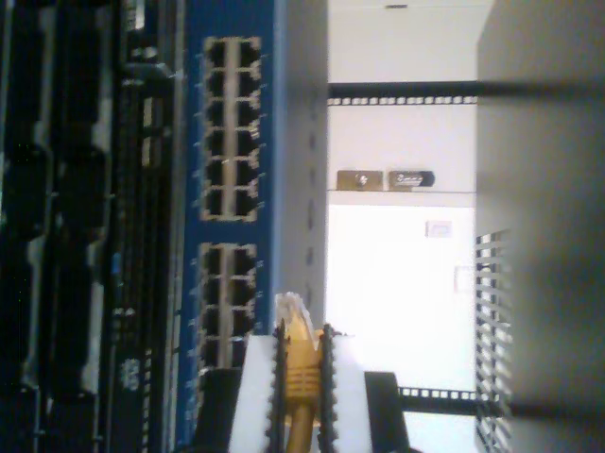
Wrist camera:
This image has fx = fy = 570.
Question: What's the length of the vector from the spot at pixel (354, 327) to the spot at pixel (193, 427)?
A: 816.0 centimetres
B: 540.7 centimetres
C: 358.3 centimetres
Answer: C

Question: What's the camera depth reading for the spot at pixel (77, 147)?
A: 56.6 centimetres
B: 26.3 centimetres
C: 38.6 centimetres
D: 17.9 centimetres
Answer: B

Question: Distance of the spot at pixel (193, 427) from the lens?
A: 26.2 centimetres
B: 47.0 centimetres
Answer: A

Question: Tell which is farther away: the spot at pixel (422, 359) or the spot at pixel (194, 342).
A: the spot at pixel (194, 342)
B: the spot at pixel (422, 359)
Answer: B

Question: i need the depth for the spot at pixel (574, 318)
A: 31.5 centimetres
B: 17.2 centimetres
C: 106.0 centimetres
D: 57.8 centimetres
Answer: A

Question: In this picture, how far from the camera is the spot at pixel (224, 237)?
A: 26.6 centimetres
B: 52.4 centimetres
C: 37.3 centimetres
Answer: A

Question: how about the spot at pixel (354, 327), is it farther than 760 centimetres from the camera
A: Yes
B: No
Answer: B

